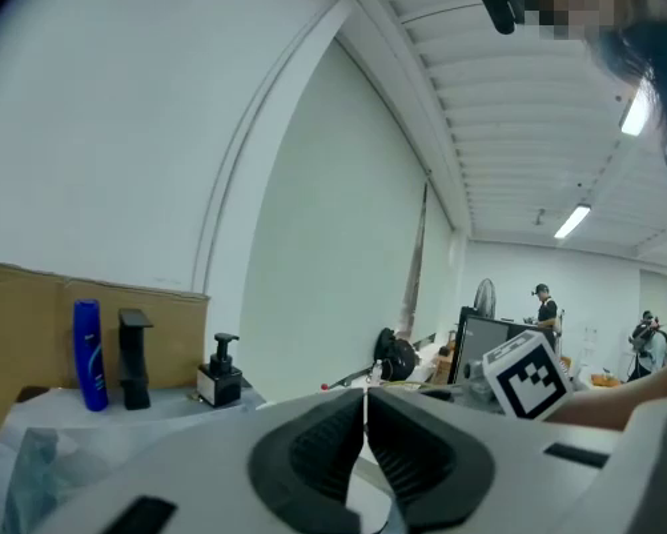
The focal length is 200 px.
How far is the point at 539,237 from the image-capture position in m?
2.684

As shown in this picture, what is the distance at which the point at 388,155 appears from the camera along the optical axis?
4.571 ft

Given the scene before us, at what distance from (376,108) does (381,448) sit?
5.604 feet

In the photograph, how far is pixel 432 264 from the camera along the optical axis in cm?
242.1

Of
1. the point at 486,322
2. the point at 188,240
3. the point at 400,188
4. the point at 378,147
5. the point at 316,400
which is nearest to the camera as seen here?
the point at 316,400

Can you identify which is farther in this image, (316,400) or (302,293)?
(302,293)

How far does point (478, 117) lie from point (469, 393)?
2.323 metres

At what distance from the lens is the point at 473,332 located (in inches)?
36.98

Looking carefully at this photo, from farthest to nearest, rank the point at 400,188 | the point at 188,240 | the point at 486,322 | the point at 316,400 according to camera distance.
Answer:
the point at 400,188
the point at 486,322
the point at 188,240
the point at 316,400

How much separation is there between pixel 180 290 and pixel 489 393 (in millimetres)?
542

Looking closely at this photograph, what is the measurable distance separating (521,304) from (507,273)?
0.657 meters

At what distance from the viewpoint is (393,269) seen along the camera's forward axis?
5.229 feet

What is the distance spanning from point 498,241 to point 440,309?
1.963 meters

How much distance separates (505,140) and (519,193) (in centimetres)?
106.9

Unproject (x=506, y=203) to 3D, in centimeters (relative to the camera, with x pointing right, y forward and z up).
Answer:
(259.9, 236.7, 107.2)

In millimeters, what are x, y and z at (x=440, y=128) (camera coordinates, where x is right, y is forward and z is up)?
(953, 1560, 1351)

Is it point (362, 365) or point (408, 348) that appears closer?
point (362, 365)

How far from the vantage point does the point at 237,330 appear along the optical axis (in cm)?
48.6

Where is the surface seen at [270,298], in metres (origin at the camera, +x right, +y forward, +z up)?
(-0.245, 0.768, -0.121)

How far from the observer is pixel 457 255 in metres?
3.166

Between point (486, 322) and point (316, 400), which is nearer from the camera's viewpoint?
point (316, 400)

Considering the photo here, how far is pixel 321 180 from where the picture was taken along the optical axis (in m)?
0.935

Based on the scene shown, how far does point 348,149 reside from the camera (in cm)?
105.9
